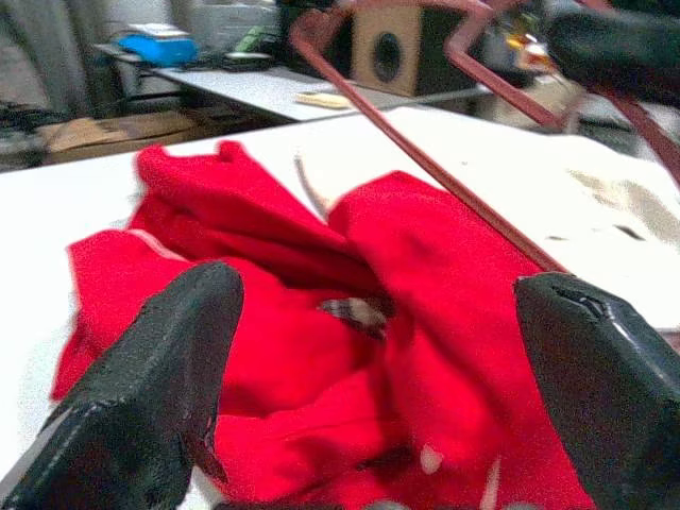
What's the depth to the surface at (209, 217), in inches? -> Relative to the camera, the surface at (209, 217) sits at a depth of 12.8 in.
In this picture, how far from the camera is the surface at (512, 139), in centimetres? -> The camera sees the surface at (512, 139) at a depth of 57.0 cm.
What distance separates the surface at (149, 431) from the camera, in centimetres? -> The range from the camera to the surface at (149, 431) is 6.2 cm.
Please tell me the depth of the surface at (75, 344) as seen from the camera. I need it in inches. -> Seen from the camera, the surface at (75, 344) lies at a depth of 10.4 in.
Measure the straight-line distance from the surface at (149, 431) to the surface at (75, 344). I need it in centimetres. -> The direct distance between the surface at (149, 431) and the surface at (75, 344) works out to 24.6 cm.
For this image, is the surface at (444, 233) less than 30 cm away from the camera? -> Yep.
